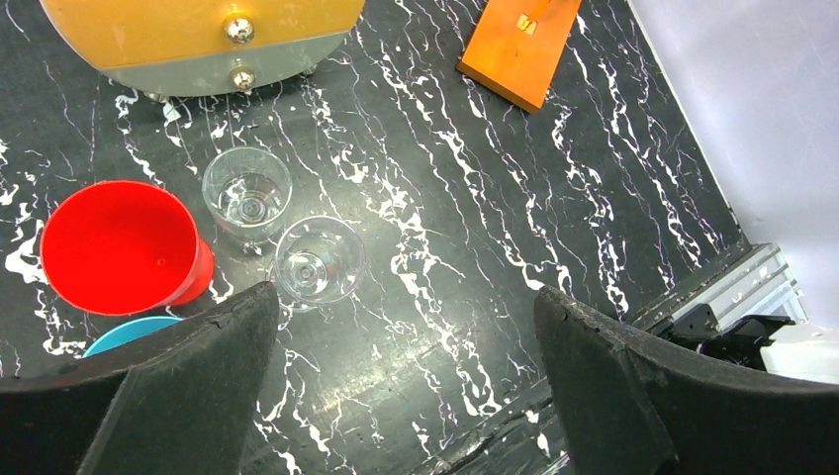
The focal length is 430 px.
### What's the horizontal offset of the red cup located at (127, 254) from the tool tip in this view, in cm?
left: 22 cm

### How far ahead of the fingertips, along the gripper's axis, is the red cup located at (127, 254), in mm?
119 mm

